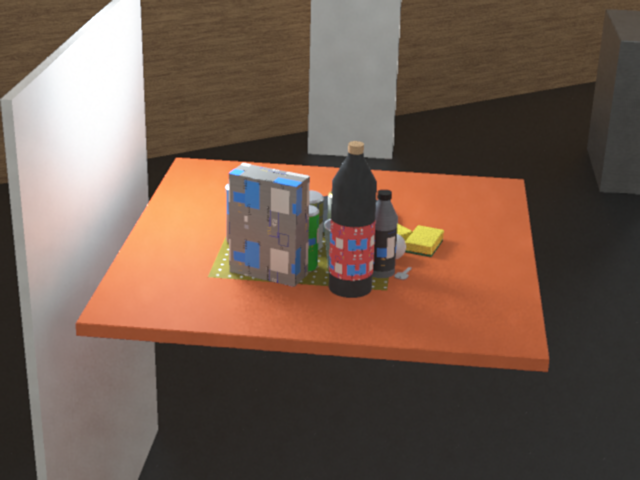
<question>From this vantage point, how far off is the bottle @ 385,236 (m)?</question>
<answer>2.34</answer>
<question>Report the depth value at the surface at 103,159. [m]</question>
<answer>2.59</answer>
<question>I'm wondering how far the bottle @ 385,236 is from the sponge @ 424,241. [m]</question>
<answer>0.17</answer>
